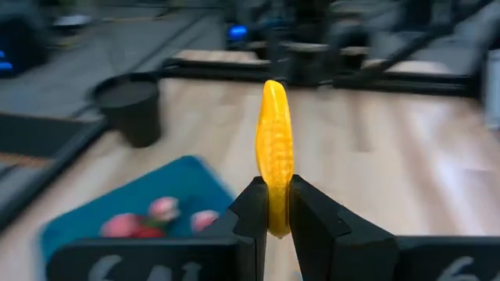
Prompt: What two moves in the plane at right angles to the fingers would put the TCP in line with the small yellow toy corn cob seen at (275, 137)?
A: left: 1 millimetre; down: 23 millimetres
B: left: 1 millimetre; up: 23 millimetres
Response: B: left: 1 millimetre; up: 23 millimetres

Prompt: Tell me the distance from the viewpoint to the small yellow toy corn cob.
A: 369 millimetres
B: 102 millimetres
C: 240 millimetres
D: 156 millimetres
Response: B: 102 millimetres

